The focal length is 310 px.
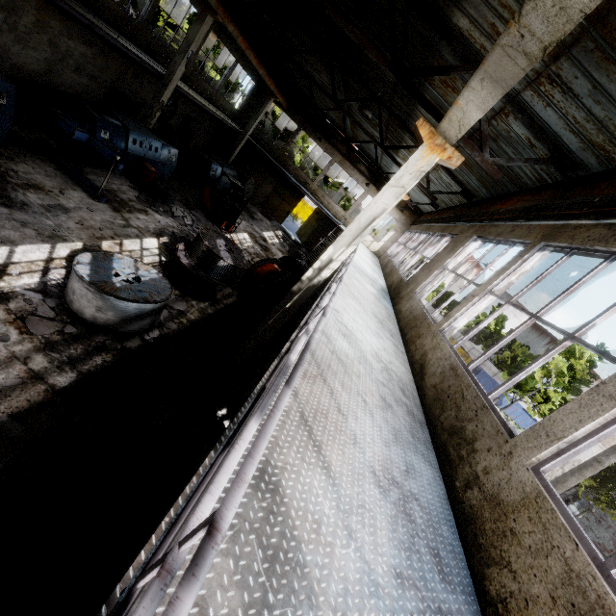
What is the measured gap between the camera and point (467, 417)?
4.15 meters

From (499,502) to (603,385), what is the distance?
1.53 metres

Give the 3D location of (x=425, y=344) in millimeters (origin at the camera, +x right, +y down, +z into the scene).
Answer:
(2633, 806, 6879)

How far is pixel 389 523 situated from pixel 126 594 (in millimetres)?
2032

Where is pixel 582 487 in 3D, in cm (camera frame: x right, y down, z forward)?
(1476, 964, 1655)

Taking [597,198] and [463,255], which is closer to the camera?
[597,198]

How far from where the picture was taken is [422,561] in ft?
7.84

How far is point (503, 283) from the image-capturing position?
6371 millimetres

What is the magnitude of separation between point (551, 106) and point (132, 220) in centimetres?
1245

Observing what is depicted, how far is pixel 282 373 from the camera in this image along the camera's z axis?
7.09 feet

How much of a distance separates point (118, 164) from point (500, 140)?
11539mm

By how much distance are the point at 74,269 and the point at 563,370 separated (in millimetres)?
32209

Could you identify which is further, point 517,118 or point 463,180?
point 463,180

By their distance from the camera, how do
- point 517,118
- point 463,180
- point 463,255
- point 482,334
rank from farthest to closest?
point 482,334 → point 463,180 → point 463,255 → point 517,118

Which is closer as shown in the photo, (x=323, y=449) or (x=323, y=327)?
(x=323, y=449)

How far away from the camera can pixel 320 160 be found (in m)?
49.5

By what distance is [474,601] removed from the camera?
97.5 inches

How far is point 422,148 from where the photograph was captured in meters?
6.42

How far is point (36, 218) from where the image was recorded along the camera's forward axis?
8.05m

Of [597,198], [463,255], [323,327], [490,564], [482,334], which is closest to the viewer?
[490,564]

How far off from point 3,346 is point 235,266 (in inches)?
237

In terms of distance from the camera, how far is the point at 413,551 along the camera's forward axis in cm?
240

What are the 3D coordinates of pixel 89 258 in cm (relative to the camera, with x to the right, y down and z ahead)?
(-498, -113, 701)
